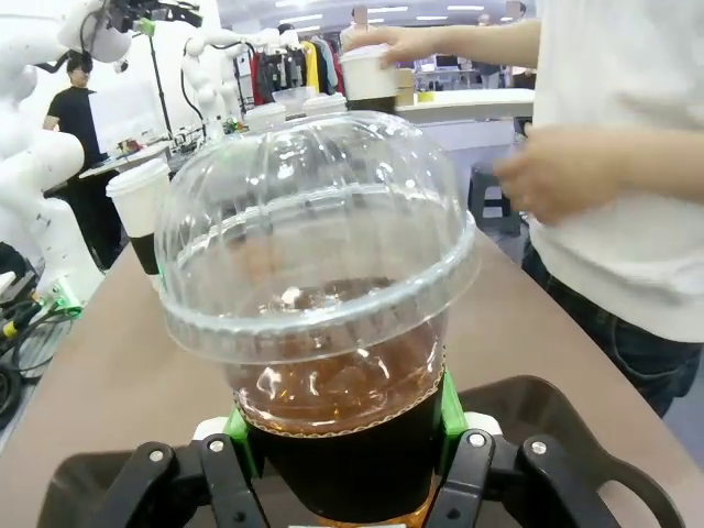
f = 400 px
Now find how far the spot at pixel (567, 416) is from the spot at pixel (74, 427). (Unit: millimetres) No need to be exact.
424 mm

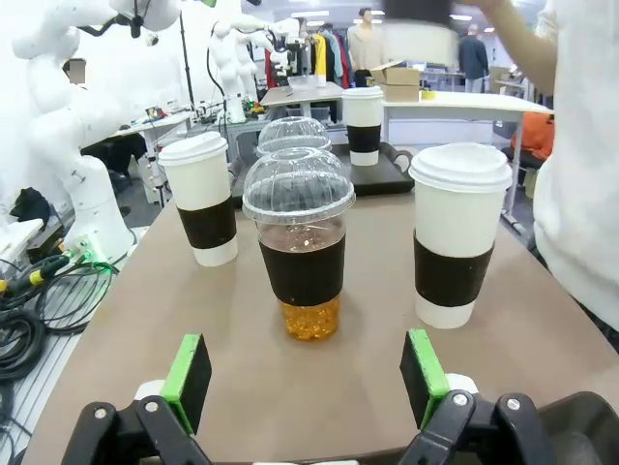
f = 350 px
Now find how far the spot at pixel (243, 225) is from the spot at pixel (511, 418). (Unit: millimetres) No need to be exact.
527 mm

